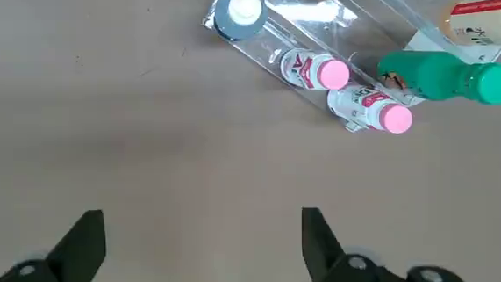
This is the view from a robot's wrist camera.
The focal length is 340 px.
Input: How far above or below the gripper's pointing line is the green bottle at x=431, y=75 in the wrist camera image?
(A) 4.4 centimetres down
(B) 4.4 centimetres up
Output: B
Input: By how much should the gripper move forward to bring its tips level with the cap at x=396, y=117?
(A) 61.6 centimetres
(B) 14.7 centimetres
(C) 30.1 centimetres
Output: C
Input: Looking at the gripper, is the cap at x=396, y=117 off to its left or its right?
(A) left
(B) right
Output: B
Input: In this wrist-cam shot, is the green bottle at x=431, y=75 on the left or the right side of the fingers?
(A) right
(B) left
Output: A
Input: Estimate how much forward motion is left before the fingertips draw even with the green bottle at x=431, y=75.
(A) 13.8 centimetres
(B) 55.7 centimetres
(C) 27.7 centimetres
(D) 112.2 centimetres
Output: C
